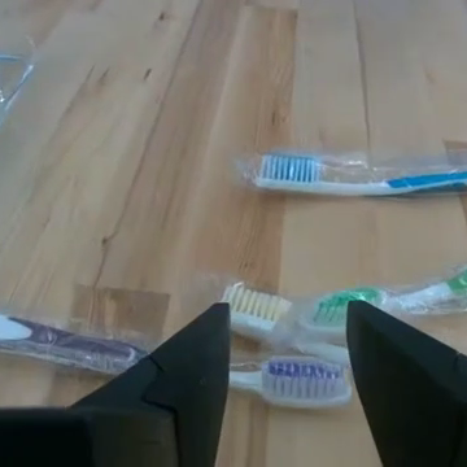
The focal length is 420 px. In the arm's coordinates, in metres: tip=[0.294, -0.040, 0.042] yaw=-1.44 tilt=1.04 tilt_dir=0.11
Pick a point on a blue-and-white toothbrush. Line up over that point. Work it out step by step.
Blue-and-white toothbrush: pixel (291, 173)
Where the gripper would land: (281, 374)
Error right in the picture ≈ 0.007 m
Error up in the picture ≈ 0.095 m
Picture right, in the arm's axes = (cos(yaw), sin(yaw)) = (cos(-1.44), sin(-1.44)) = (0.130, -0.991)
Picture up, in the arm's axes = (-sin(yaw), cos(yaw)) = (0.991, 0.130)
Move = error right × picture right + error up × picture up = 0.007 × (0.130, -0.991) + 0.095 × (0.991, 0.130) = (0.095, 0.005) m
Goal = tip + move = (0.294, -0.040) + (0.095, 0.005) = (0.389, -0.035) m
Distance to move = √(0.095² + 0.005²) = 0.095 m
Lined up already (within 0.02 m)? 0.095 ≥ 0.02, so no
